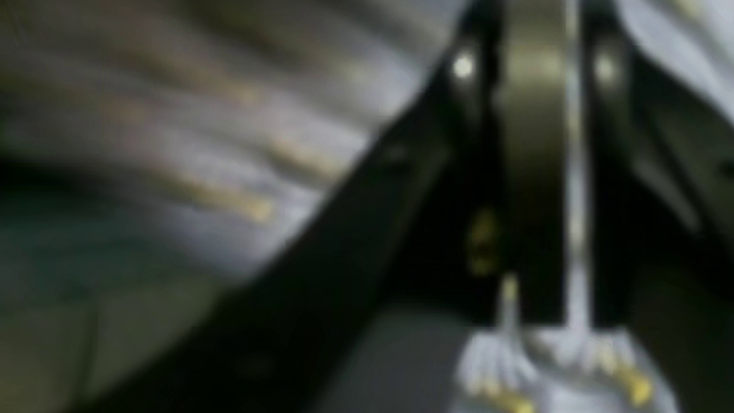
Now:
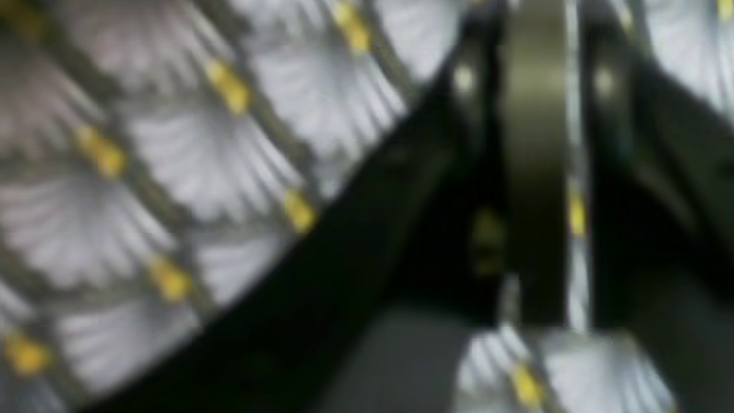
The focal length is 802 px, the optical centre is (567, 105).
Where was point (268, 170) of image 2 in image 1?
hidden
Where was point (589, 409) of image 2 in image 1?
hidden
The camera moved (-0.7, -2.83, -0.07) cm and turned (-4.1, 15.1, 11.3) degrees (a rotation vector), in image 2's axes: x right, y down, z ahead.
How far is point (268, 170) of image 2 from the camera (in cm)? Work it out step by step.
Same point in image 1: hidden, so can't triangulate
Depth ≈ 16.8 cm
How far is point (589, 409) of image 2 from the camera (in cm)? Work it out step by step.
Same point in image 1: hidden, so can't triangulate
Depth ≈ 18.7 cm
